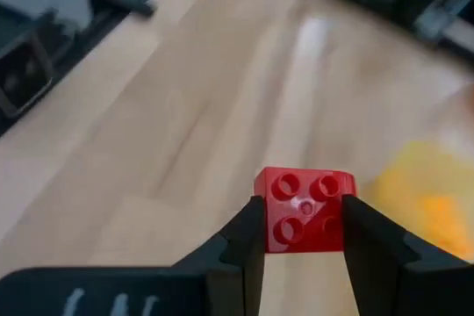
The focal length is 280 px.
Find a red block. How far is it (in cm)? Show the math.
Pixel: (301, 192)
Edges: (305, 169), (305, 251)
Apparent size = 251 - 169 = 82 px
Real size ~ 2.9 cm
Distance = focal length * real size / apparent size = 280 * 2.9 / 82 = 9.9 cm
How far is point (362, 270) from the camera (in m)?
0.076
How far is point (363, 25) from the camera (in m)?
0.486
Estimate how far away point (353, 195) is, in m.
0.103
